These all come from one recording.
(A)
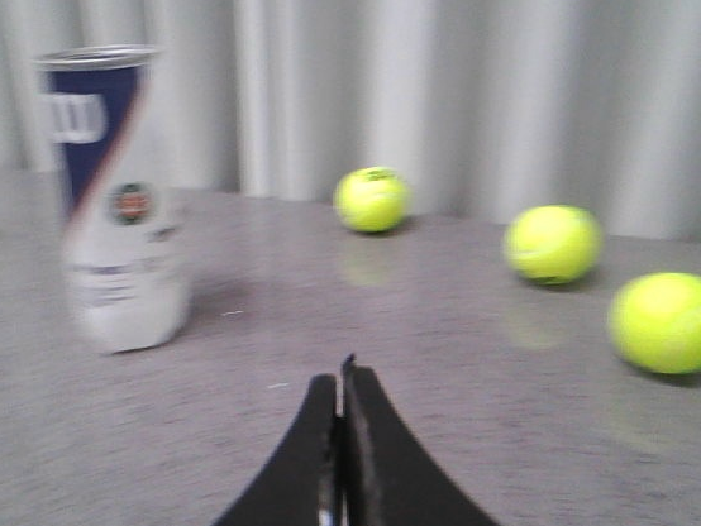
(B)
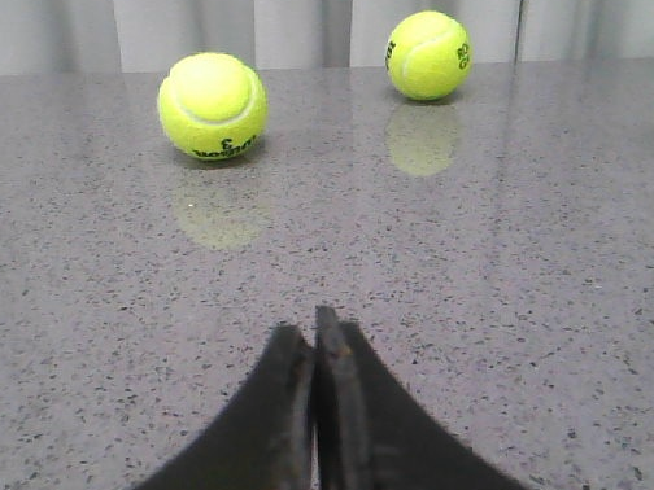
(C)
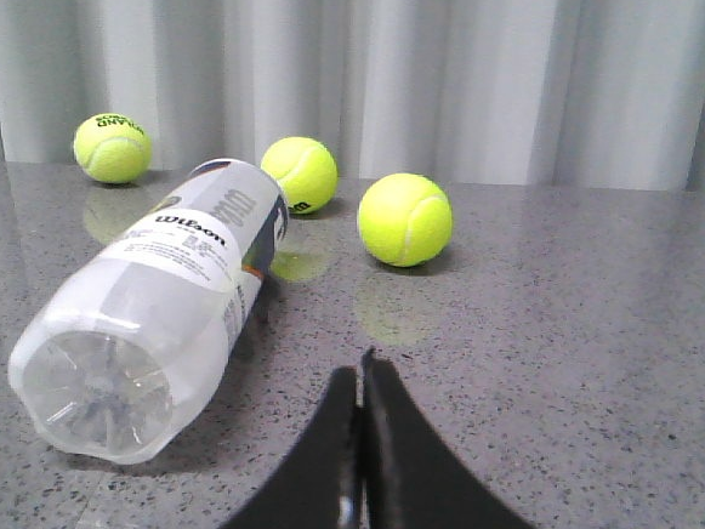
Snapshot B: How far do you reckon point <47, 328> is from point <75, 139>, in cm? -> Roughly 25.0cm
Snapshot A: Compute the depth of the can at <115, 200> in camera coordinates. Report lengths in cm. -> Roughly 39.2cm
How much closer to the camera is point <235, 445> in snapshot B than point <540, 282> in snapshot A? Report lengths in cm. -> 46.4cm
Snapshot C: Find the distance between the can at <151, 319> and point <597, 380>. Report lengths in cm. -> Roughly 22.3cm
